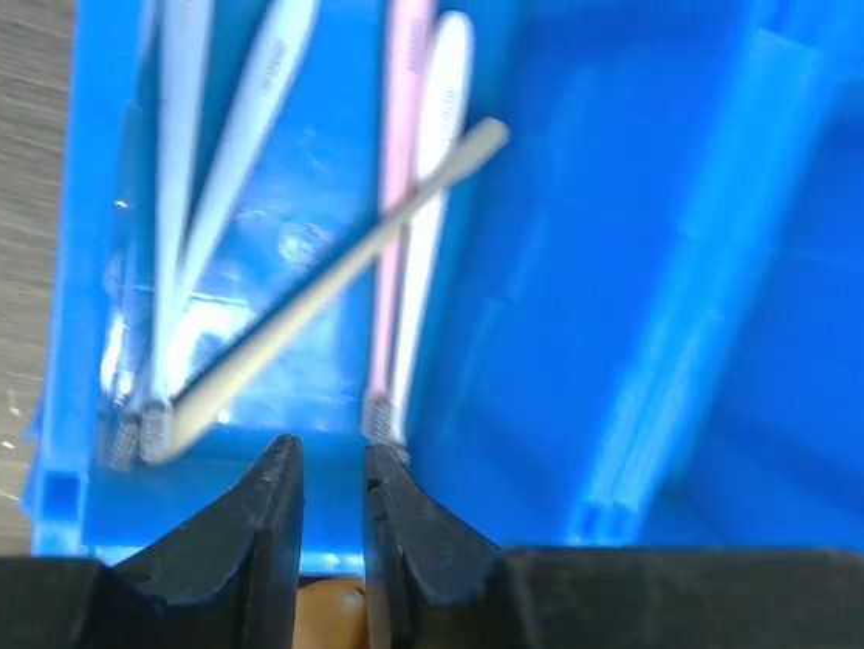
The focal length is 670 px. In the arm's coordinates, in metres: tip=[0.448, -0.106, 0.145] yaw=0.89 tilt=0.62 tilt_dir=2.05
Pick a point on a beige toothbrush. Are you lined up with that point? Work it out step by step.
Beige toothbrush: at (219, 386)
Spot straight below the gripper: (250, 338)
Error right in the picture ≈ -0.013 m
Error up in the picture ≈ -0.019 m
Picture right, in the arm's axes = (cos(yaw), sin(yaw)) = (cos(0.89), sin(0.89)) = (0.629, 0.777)
Picture up, in the arm's axes = (-sin(yaw), cos(yaw)) = (-0.777, 0.629)
Move = error right × picture right + error up × picture up = -0.013 × (0.629, 0.777) + (-0.019) × (-0.777, 0.629) = (0.007, -0.022) m
New position = tip + move = (0.448, -0.106) + (0.007, -0.022) = (0.455, -0.128) m
Distance to move = √(0.007² + (-0.022)²) = 0.023 m
Lined up (within 0.02 m)? 0.023 ≥ 0.02, so no
